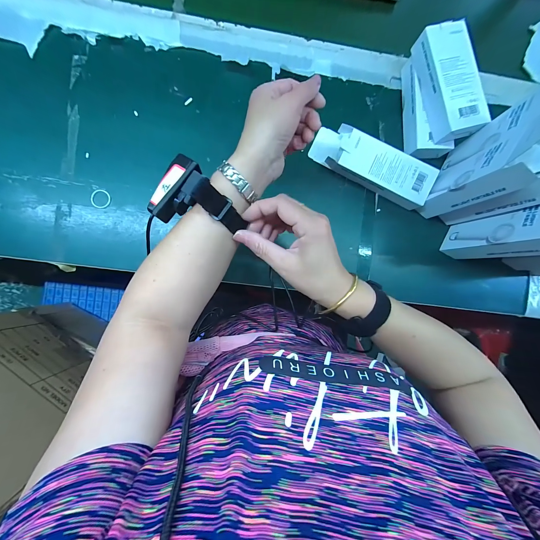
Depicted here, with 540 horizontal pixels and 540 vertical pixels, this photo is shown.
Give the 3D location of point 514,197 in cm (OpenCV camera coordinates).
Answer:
(31.9, -9.4, 31.0)

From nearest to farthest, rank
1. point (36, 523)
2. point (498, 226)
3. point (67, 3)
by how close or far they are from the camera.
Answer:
point (36, 523) → point (498, 226) → point (67, 3)

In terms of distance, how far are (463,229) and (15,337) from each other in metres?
0.889

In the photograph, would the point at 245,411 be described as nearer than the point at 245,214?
Yes

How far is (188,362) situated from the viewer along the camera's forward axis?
0.324m

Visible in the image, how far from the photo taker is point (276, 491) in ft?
0.436

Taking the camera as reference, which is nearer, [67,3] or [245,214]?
[245,214]

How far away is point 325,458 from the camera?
0.490 feet

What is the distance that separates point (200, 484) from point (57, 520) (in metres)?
0.070

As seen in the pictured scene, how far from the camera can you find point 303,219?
0.234 meters

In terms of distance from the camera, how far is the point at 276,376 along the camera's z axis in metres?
0.192

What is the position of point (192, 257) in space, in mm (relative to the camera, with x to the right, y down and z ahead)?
(-79, -13, 243)

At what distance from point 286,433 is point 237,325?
23.4cm

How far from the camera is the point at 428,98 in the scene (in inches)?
15.15

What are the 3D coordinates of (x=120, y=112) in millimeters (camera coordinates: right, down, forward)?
(-252, -266, 400)

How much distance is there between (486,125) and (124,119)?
0.584 meters

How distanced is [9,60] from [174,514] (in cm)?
65.4

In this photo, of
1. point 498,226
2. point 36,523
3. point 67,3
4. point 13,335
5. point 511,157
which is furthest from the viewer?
point 13,335

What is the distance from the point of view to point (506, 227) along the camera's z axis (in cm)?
33.4

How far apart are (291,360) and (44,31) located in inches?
24.86

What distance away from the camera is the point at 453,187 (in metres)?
0.345

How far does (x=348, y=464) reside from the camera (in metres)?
0.149

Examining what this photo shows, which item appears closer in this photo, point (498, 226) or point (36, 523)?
point (36, 523)
